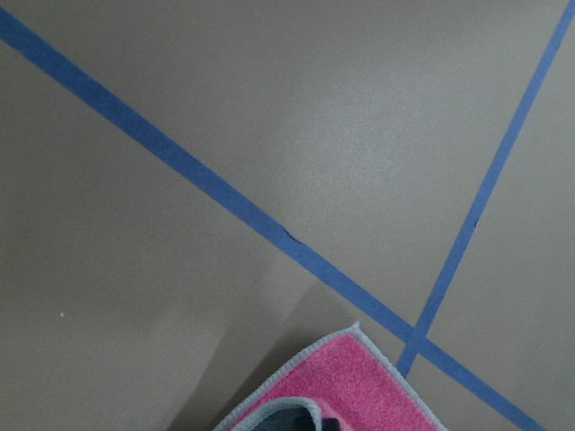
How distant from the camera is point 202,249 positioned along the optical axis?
0.625 ft

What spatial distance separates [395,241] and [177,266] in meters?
0.121

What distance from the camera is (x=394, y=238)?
23.5 centimetres

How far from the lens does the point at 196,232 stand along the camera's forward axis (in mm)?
190

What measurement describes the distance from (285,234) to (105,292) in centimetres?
8.5

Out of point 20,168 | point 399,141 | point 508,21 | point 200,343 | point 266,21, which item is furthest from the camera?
point 508,21

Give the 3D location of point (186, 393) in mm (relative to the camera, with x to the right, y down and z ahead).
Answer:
(-45, 78, 185)

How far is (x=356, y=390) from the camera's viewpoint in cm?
21.7

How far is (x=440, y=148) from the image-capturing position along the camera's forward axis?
0.252 meters

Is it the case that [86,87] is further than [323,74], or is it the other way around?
[323,74]

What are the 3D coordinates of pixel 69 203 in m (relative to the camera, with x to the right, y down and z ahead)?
(-0.088, -0.006, 0.169)

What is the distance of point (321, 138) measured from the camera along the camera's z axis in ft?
0.716

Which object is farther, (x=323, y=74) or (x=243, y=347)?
(x=323, y=74)

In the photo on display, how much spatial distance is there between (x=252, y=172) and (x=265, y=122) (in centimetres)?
2.6

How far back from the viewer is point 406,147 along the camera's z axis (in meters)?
0.241

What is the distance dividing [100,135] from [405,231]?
16.5cm

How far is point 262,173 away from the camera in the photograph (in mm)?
204
